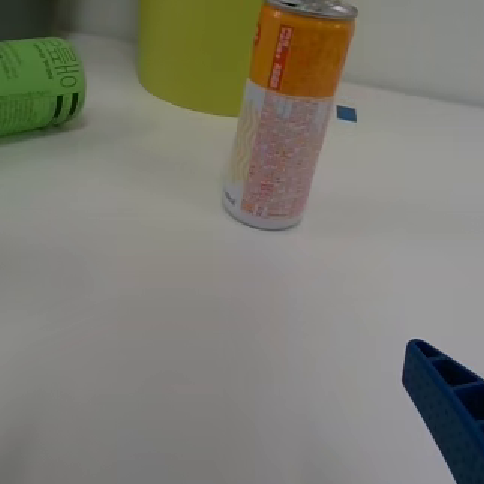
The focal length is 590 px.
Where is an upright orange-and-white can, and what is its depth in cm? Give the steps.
Position in the image: (288, 111)
Edge pixels: (242, 100), (328, 122)
Apparent size = √((328 − 242)² + (122 − 100)²) = 89 px
True size ≈ 5.0 cm
Distance = focal length × true size ÷ apparent size = 590 × 5.0 ÷ 89 = 33.1 cm
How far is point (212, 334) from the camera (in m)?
0.276
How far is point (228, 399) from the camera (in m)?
0.244
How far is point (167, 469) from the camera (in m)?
0.212
